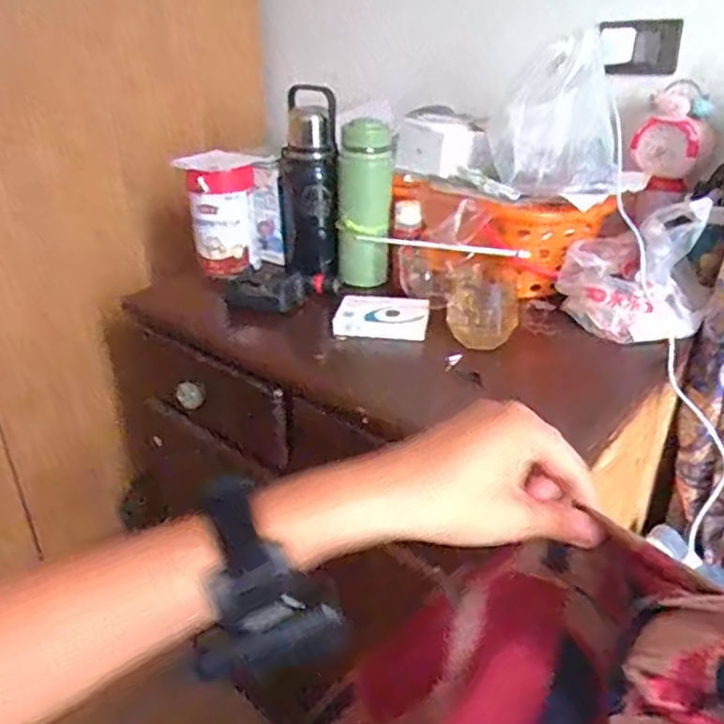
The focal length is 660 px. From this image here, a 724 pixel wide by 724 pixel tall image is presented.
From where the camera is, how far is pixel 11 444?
1.47m

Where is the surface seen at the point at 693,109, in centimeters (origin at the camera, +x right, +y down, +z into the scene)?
(46.7, -35.6, 92.8)

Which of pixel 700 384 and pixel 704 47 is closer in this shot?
pixel 700 384

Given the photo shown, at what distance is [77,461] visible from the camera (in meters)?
1.54

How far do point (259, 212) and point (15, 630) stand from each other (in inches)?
34.19

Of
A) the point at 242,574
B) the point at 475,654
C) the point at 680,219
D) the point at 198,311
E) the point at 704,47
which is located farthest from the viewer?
the point at 704,47

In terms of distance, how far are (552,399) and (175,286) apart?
23.65 inches

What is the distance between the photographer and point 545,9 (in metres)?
1.31

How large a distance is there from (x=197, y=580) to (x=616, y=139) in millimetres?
816

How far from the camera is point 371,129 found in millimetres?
931

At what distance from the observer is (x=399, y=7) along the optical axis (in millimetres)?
1234

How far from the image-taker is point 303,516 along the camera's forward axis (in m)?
0.28

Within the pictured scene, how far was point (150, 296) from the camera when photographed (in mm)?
1039

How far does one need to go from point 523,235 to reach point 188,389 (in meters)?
0.52

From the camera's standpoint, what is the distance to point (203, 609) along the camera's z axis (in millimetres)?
281

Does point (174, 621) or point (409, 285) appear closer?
point (174, 621)

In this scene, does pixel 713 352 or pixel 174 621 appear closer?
pixel 174 621

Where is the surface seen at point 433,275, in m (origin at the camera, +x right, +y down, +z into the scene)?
(0.105, -0.127, 0.961)

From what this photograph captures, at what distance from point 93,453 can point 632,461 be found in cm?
122.2

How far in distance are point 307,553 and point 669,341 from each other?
66.9 cm

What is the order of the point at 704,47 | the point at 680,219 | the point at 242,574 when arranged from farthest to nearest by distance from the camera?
1. the point at 704,47
2. the point at 680,219
3. the point at 242,574

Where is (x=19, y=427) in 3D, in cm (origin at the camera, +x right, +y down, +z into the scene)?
(-76.0, 14.4, 145.9)

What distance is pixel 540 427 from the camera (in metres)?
0.32
